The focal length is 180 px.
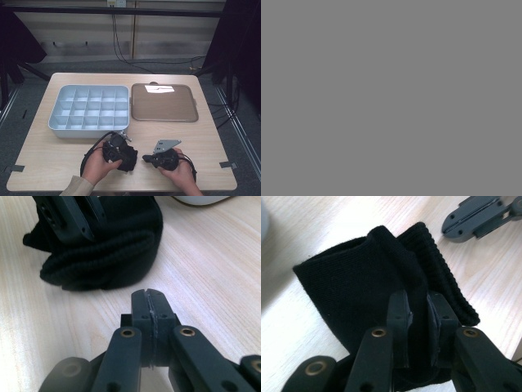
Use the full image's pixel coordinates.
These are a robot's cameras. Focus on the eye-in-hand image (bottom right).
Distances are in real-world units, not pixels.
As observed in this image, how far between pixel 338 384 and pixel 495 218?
13.0 centimetres

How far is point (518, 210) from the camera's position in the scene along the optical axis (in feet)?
0.347

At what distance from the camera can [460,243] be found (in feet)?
0.496

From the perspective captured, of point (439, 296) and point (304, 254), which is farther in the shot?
point (304, 254)

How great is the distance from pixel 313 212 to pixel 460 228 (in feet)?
0.344

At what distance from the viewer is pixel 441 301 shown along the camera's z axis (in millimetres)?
89

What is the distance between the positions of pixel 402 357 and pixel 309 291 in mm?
56

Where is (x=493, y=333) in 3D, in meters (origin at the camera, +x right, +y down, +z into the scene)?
(0.088, 0.034, 0.148)

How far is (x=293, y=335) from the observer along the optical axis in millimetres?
115

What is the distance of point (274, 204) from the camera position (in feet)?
0.406

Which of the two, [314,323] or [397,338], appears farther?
[314,323]

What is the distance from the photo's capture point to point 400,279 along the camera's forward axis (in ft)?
0.319

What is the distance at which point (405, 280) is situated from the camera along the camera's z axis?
0.097 meters

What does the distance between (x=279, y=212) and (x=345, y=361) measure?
11.7 cm

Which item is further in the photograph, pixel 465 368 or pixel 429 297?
pixel 429 297

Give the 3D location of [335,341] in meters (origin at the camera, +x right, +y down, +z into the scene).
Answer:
(-0.037, 0.032, 0.120)

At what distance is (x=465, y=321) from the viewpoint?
0.099 metres
